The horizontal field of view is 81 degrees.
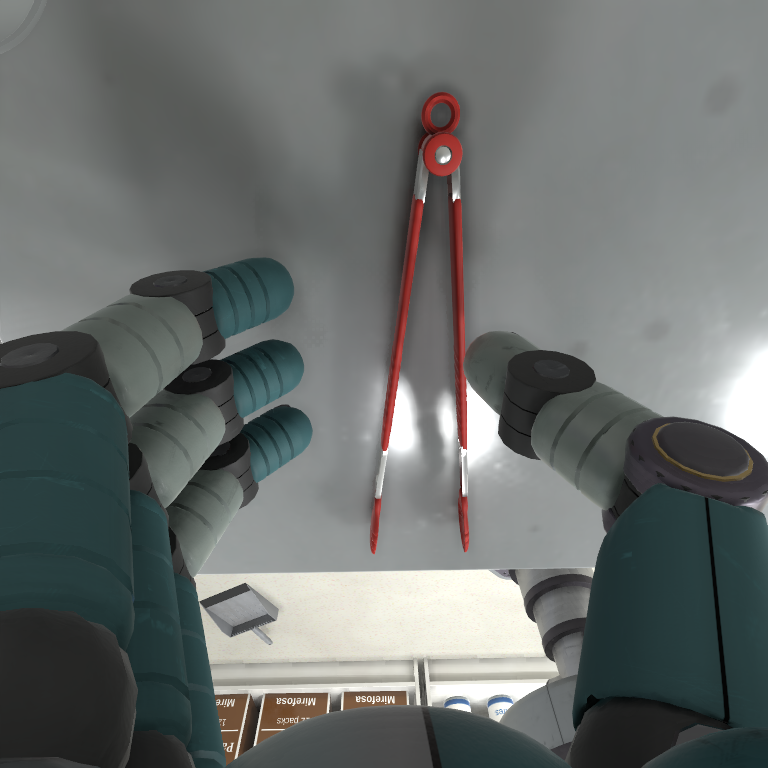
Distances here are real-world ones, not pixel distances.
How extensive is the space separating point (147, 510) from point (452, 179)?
0.551ft

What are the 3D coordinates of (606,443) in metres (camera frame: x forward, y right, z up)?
(0.135, 0.067, -0.018)

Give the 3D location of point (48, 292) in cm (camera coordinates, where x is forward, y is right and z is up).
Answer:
(23.8, -17.8, 4.9)

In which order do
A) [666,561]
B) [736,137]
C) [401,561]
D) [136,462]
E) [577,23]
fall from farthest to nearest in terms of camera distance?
1. [401,561]
2. [736,137]
3. [577,23]
4. [136,462]
5. [666,561]

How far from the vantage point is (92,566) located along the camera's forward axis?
2.52 inches

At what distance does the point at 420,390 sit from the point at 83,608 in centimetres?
22.6

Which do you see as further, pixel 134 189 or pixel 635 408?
pixel 134 189

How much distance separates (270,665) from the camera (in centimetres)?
208.3

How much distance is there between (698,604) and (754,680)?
13 millimetres

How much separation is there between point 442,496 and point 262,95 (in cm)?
26.3

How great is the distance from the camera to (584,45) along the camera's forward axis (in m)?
0.185

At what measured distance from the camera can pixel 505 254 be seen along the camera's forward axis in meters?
0.232

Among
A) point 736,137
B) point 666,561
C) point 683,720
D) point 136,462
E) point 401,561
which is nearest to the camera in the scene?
point 683,720

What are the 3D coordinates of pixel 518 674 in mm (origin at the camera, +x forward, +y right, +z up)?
(2049, 617, -1332)

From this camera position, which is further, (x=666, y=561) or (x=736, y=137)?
(x=736, y=137)

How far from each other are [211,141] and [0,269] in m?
0.133

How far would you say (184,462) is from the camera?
0.145m

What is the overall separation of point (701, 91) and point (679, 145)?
0.021m

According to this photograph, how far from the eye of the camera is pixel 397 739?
4.1 cm

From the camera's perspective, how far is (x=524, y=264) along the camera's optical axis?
23.5 cm

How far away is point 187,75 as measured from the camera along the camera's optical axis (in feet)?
0.618

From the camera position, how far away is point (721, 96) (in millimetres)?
196

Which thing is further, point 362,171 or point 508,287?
point 508,287
